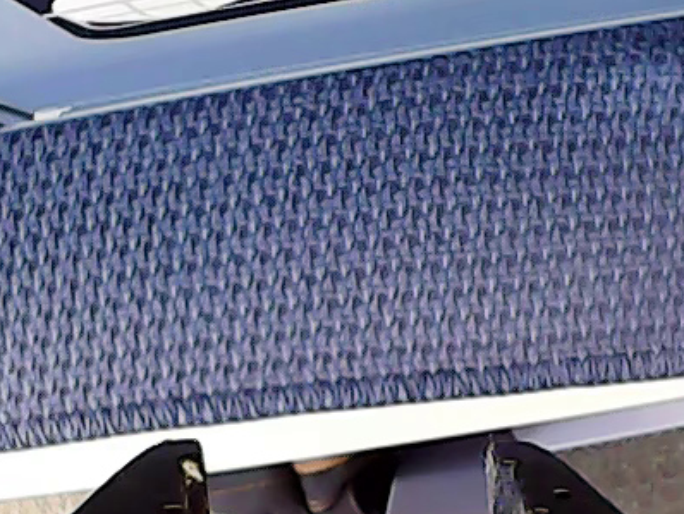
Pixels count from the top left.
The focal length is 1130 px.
distance from camera to the surface at x=621, y=214? 288 mm
How far does the camera sit from the surface at x=243, y=143? 291 mm
What's the z-distance of the surface at x=610, y=112 from the camera? 285 mm
Quick one: depth of the surface at x=286, y=146? 290 mm
How far back from the lens is the surface at x=392, y=159? 289 mm
So how far away from us is the surface at x=286, y=134 in this picture? 290 mm
